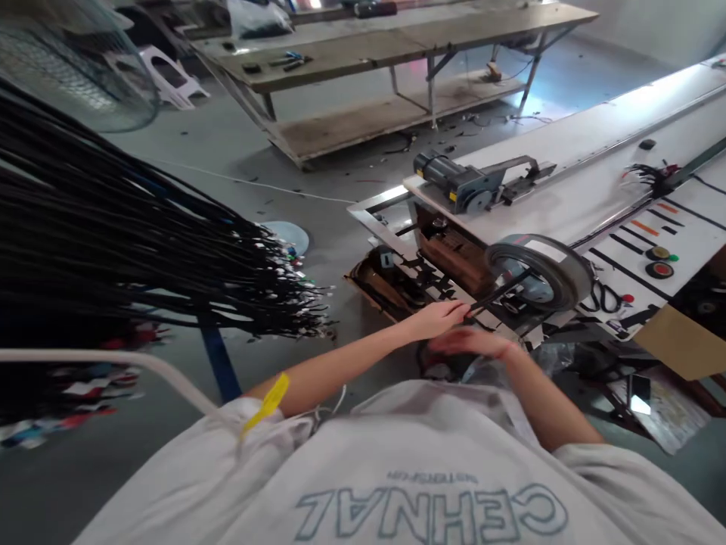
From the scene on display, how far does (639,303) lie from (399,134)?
2.452 m

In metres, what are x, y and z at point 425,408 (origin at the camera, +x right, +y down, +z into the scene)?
(0.098, 0.289, 0.381)

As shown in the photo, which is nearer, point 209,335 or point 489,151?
point 489,151

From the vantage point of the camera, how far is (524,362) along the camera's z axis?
12.29 inches

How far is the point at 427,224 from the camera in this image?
84.3 cm

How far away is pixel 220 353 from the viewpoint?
98.4cm

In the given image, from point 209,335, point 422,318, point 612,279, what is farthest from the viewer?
point 209,335

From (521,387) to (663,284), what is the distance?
0.540 meters

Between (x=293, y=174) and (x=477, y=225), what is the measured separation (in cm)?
198.1

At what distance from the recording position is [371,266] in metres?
1.125

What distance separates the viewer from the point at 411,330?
1.144 feet

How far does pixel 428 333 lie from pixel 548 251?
0.863 ft

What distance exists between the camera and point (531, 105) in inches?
74.73

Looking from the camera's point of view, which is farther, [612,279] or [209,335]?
[209,335]

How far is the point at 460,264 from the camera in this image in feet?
2.549

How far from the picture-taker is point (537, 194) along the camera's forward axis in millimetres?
583

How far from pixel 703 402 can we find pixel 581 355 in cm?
48.6

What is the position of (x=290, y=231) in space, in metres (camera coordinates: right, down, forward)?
(-0.423, -0.350, 1.814)

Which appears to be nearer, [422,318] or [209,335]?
[422,318]

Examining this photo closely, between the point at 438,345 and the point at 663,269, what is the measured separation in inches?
25.11

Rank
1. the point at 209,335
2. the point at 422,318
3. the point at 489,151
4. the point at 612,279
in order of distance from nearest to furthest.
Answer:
the point at 422,318 → the point at 612,279 → the point at 489,151 → the point at 209,335

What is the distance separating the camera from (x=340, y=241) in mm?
1685

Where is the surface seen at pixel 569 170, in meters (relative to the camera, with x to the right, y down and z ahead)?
(0.628, -0.431, 0.579)
